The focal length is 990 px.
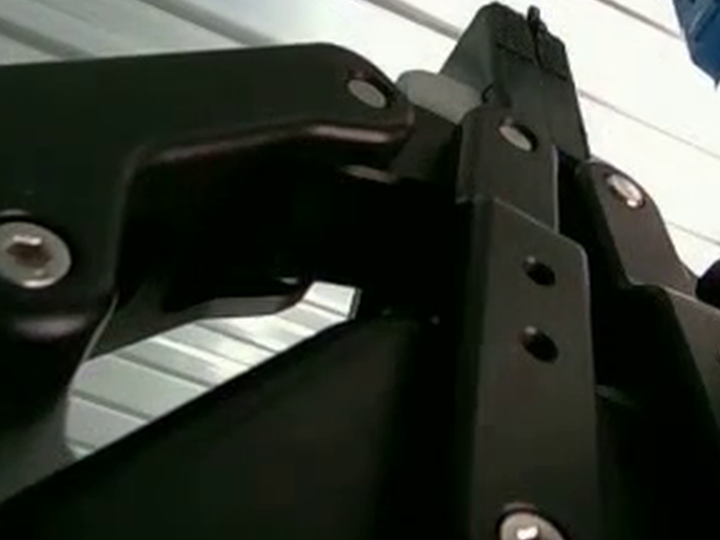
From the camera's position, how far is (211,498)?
7.0 cm

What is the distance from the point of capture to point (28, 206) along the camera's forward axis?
0.08 meters

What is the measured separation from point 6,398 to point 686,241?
40.0cm

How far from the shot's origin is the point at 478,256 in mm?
93

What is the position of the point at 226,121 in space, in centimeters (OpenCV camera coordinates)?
(-1.3, -1.5, 9.8)

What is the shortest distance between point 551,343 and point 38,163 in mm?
45

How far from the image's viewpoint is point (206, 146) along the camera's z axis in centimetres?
9.4

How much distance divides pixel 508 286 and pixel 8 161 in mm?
44

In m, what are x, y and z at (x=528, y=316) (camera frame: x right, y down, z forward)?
(0.015, 0.004, 0.088)

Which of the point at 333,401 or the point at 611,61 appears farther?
the point at 611,61

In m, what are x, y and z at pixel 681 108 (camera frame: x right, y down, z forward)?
(0.131, -0.065, 0.391)

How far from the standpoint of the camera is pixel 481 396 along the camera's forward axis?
77 mm

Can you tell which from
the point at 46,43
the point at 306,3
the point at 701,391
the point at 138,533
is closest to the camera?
the point at 138,533

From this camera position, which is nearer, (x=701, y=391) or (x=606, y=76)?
(x=701, y=391)

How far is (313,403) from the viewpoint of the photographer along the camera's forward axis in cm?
8.1

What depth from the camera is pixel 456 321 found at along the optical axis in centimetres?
8.8

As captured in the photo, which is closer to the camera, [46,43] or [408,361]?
[408,361]

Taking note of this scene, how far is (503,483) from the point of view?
7.0 cm

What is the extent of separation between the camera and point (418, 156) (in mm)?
117

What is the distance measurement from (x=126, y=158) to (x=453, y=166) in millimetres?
44

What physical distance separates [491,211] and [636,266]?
22 millimetres

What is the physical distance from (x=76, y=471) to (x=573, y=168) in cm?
8.1

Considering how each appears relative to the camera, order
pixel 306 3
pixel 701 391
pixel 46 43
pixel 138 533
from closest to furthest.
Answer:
pixel 138 533 < pixel 701 391 < pixel 306 3 < pixel 46 43
